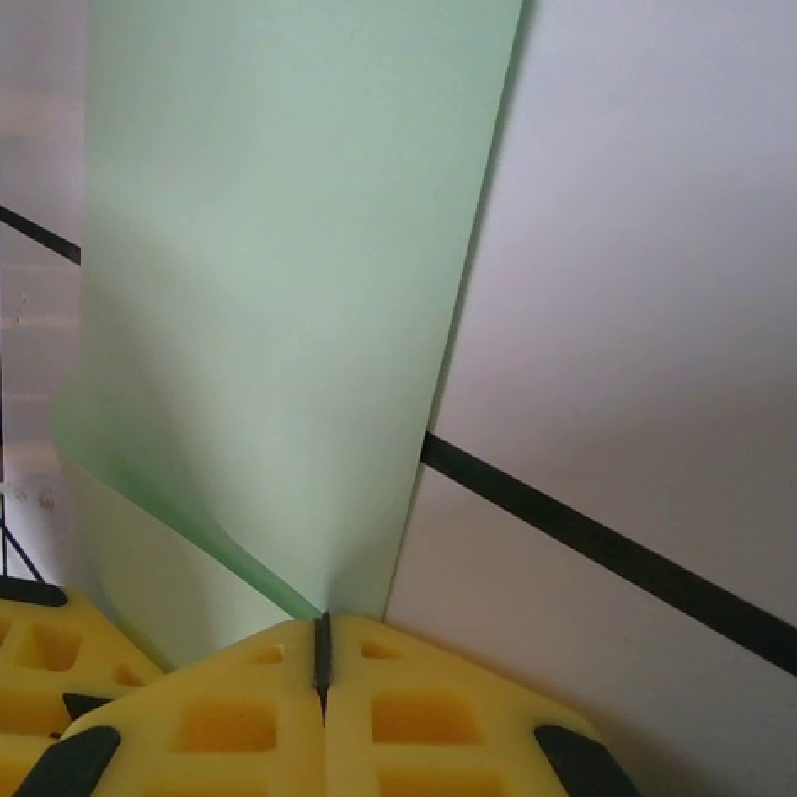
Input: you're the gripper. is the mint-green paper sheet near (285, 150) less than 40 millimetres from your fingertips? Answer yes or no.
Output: no
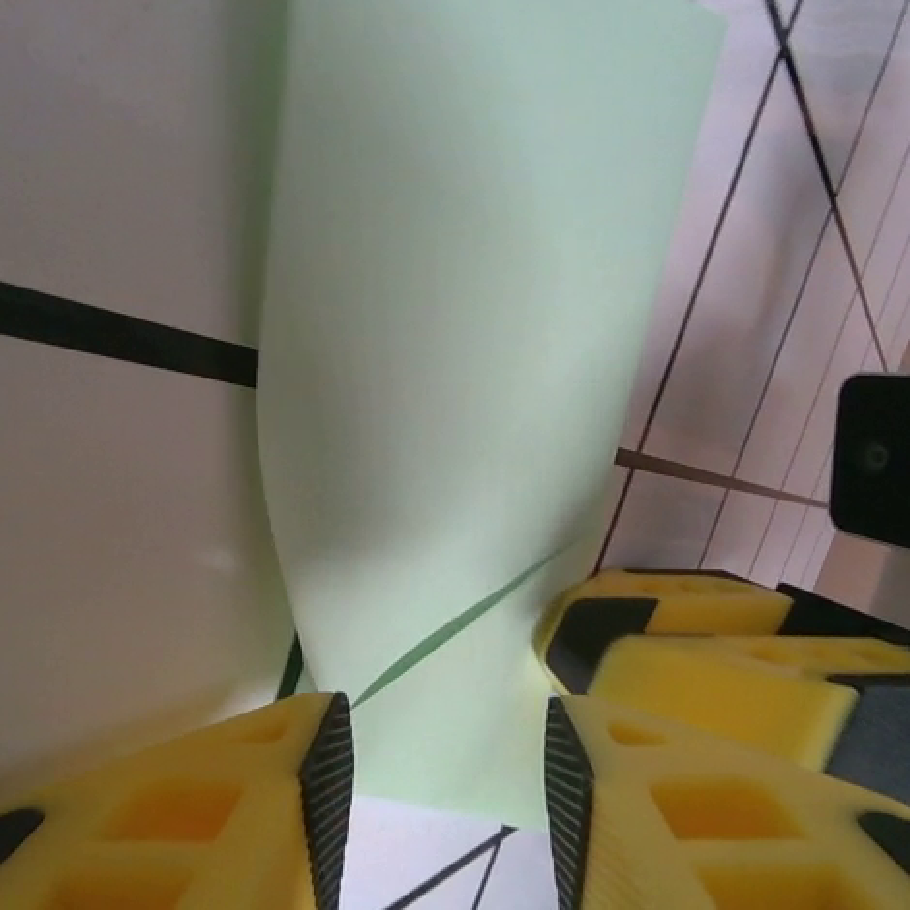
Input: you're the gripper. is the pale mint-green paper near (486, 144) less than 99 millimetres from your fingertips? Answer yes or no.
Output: yes
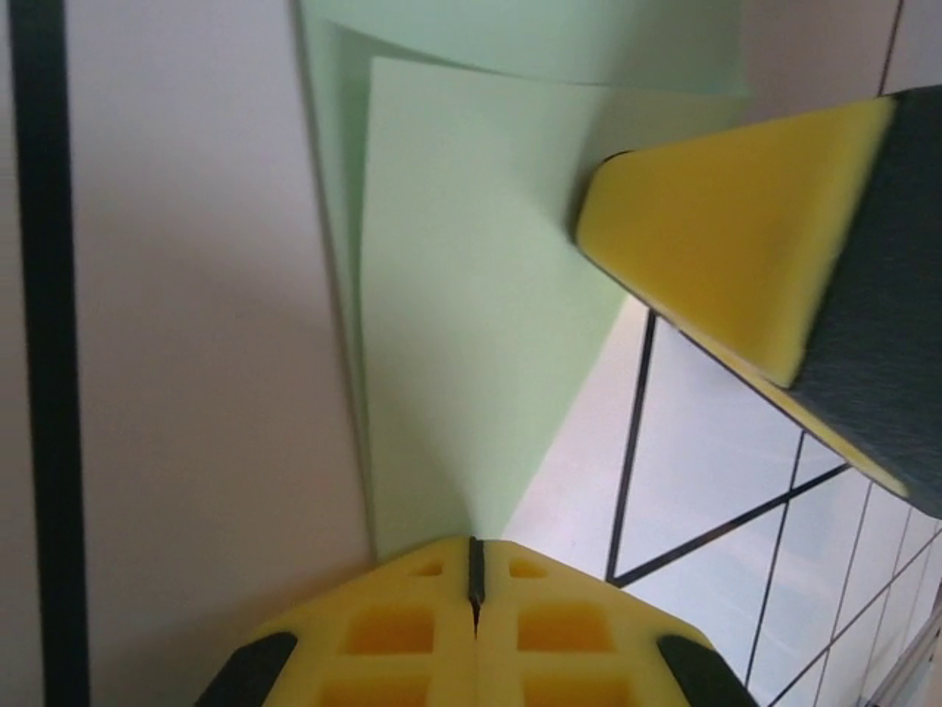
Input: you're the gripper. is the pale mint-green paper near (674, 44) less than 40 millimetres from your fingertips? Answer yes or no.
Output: no
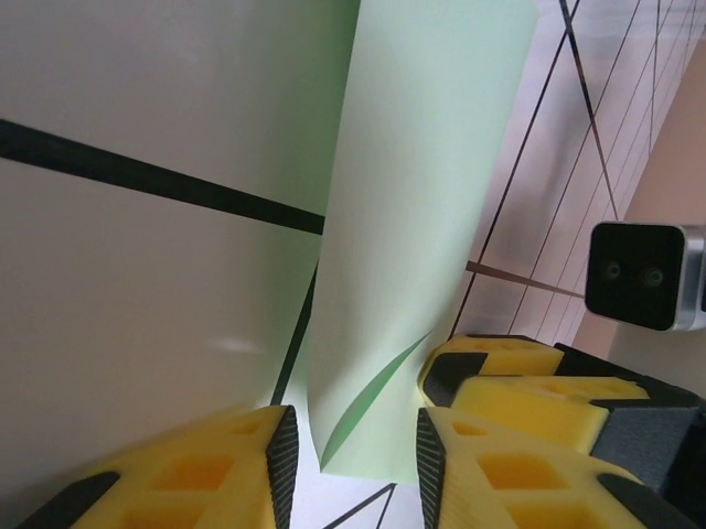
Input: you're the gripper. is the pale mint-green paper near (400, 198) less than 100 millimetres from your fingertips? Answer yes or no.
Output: yes
